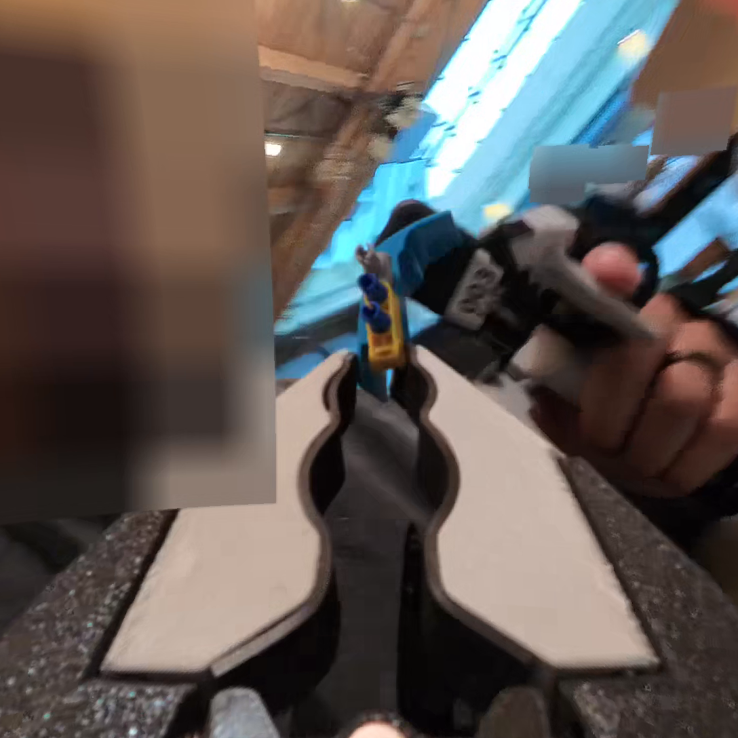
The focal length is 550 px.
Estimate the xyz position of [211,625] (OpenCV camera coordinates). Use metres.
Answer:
(-0.019, 0.032, 0.066)

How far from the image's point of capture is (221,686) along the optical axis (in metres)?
0.060

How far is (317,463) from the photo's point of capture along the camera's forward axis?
0.097 meters

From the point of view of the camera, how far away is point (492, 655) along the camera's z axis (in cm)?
6.4

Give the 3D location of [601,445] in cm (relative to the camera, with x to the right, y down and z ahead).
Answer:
(9.2, 3.2, 21.2)

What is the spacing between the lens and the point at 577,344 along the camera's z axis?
21.8 cm

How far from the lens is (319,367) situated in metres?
0.123

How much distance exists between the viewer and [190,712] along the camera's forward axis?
5.9cm

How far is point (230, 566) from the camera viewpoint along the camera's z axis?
0.074m

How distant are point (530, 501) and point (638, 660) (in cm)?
2.7

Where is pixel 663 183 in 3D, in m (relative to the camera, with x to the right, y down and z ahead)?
(1.407, -0.860, 2.638)

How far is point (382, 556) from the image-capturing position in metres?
0.340

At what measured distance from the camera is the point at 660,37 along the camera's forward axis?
92.8 centimetres
